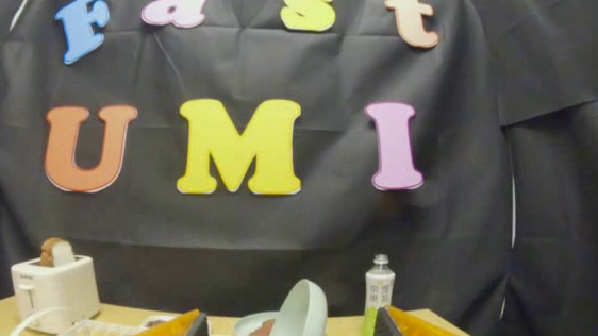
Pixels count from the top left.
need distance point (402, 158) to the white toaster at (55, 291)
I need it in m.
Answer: 0.982 m
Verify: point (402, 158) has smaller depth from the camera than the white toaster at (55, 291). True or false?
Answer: false
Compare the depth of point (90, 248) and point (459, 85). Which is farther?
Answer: point (459, 85)
